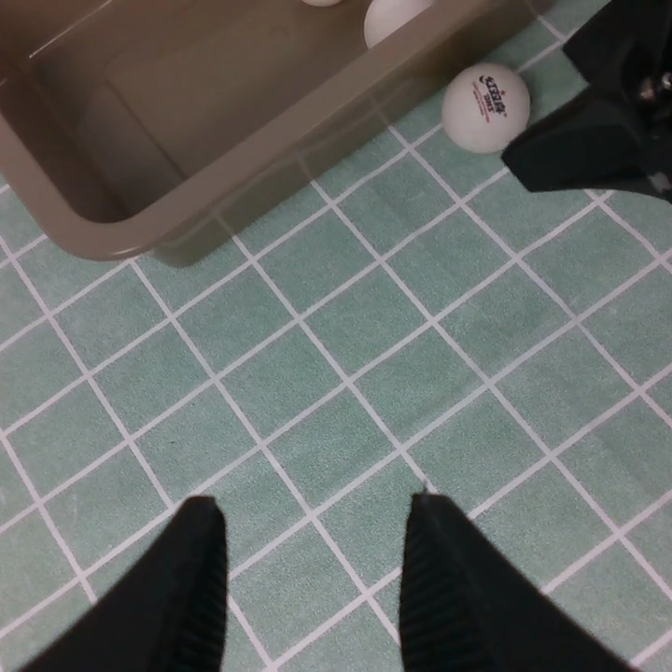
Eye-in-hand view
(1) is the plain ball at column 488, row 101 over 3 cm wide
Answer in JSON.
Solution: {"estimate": true}
